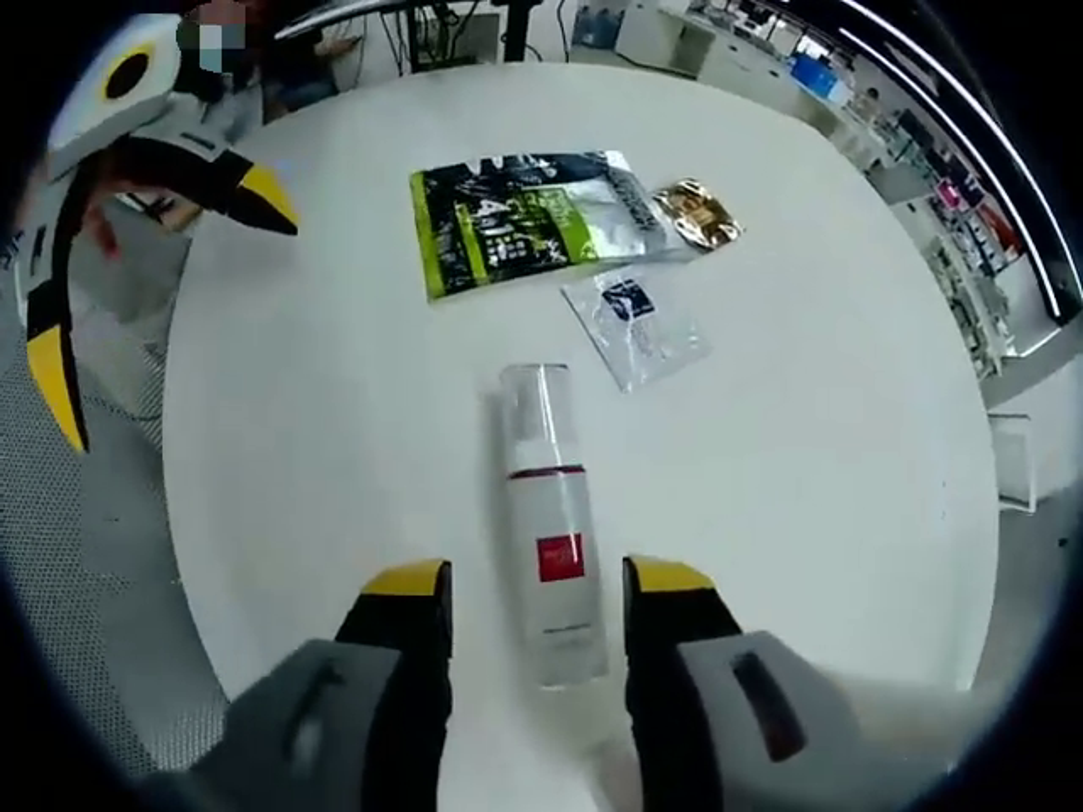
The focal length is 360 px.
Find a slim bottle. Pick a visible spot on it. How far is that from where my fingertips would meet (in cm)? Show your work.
Where the fingertips would meet: pixel (566, 550), depth ≈ 12.8 cm
Slim bottle: pixel (554, 557), depth ≈ 10.9 cm
Forward = object depth - fingertip depth = 10.9 - 12.8 = -1.9 cm
Right of the fingertips ≈ -0.6 cm
Down from the fingertips ≈ -0.6 cm
Straight-line distance = √(forward² + right² + down²) = √((-1.9)² + (-0.6)² + (-0.6)²) = 2.1 cm
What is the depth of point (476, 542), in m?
0.13
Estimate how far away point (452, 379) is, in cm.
15.5
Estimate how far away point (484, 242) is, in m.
0.18
